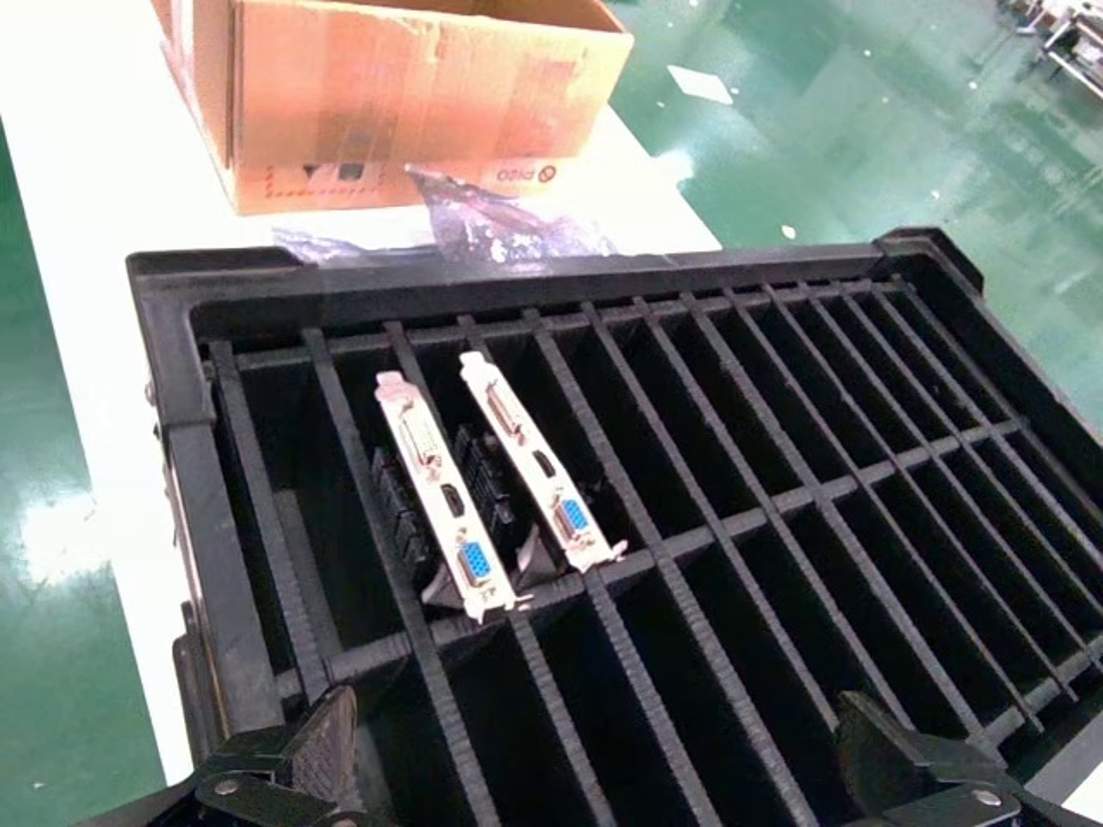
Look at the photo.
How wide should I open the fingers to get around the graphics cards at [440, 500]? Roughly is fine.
2 cm.
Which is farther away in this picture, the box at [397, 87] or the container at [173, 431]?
The box.
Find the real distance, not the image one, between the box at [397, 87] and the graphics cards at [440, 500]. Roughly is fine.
35 cm.
